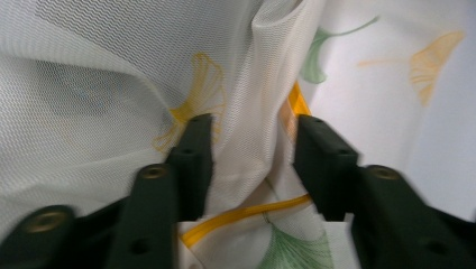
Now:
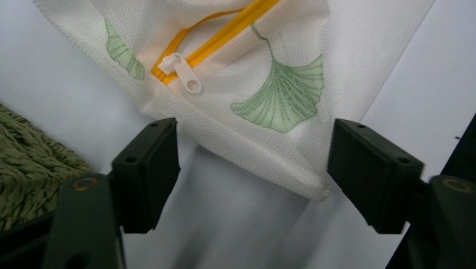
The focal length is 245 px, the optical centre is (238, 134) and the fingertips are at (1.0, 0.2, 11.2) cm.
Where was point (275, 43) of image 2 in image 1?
[278, 222]
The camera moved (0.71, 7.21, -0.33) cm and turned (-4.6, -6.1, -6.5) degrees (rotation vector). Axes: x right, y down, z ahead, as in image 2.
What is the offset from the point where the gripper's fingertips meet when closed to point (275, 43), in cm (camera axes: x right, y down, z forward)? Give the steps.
Match in image 1: (278, 222)
Lens distortion: small
Corrected for the turn = (278, 222) rotated by (4.6, 6.1, 6.5) degrees = (295, 207)
Parallax in y = 207 − 43 = 164 px
Pixels from centre = 207 − 134 = 73 px
Depth = (focal length × move down − pixels from centre × move ahead) ÷ parallax = (245 × 7.21 − 73 × (-0.33)) ÷ 164 = (1766.45 − (-24.09)) ÷ 164 = 1790.54 ÷ 164 = 10.9 cm
Right of the camera = (x − centre x) × depth ÷ focal length = (275 − 238) × 10.9 ÷ 245 = 1.6 cm
Down from the camera = (y − centre y) × depth ÷ focal length = (43 − 134) × 10.9 ÷ 245 = -4.0 cm
Offset = (right, down, depth) − fingertips = (1.6, -4.0, 10.9) − (1.0, 0.2, 11.2) = (0.6, -4.2, -0.3) cm
Is that point where the fingertips would close? no
